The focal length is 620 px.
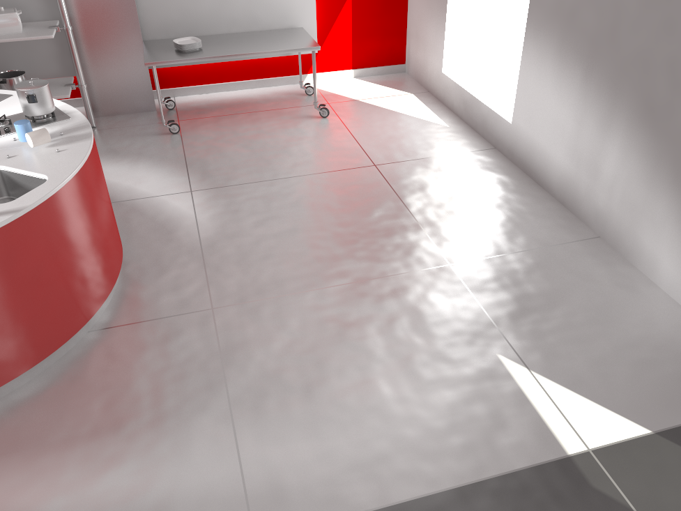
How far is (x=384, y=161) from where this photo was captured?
5189mm

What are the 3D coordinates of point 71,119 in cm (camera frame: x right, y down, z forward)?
(-161, -81, 372)

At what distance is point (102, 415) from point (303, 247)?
1.69m

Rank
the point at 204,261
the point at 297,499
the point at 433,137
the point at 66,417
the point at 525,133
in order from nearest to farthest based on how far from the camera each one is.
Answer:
1. the point at 297,499
2. the point at 66,417
3. the point at 204,261
4. the point at 525,133
5. the point at 433,137

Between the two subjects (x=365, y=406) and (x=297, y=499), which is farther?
(x=365, y=406)

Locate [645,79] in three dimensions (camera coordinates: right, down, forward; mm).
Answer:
(1750, -1011, 3528)

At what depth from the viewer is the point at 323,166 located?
513cm

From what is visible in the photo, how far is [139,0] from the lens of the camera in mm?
5707

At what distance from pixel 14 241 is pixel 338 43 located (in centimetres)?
474

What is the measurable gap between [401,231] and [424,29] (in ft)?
10.1

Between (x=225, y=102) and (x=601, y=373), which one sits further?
(x=225, y=102)

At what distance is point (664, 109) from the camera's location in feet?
11.3

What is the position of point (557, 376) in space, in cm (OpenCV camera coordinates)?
(109, 61, 311)

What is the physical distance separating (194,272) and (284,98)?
3108mm

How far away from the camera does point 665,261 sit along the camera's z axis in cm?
362

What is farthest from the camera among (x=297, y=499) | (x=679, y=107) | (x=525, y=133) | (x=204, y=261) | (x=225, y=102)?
(x=225, y=102)

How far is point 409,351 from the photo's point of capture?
328 cm

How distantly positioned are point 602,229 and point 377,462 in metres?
2.40

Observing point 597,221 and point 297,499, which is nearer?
point 297,499

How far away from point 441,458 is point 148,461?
129 centimetres

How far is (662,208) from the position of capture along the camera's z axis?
357cm

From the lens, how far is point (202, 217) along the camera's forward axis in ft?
14.7

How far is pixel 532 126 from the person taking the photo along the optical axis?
475 cm
